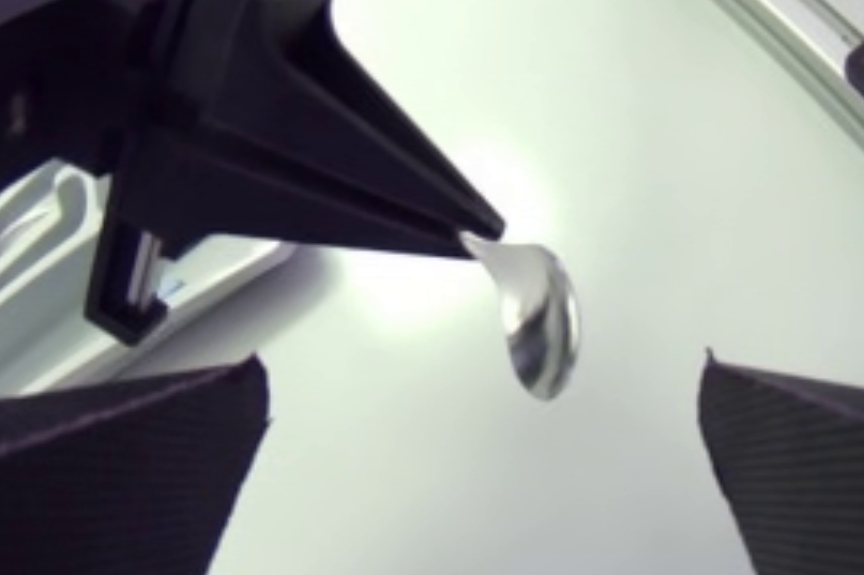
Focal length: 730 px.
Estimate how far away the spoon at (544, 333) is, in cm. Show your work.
True size ≈ 3.3 cm
Opposite edges: (511, 245), (565, 386)
Size in pixels = √((565 - 511)² + (386 - 245)²) = 151 px
Depth = focal length · true size / size in pixels = 730 · 3.3 / 151 = 16.0 cm
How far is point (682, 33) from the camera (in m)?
0.38
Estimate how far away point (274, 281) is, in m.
0.40
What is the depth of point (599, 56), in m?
0.39
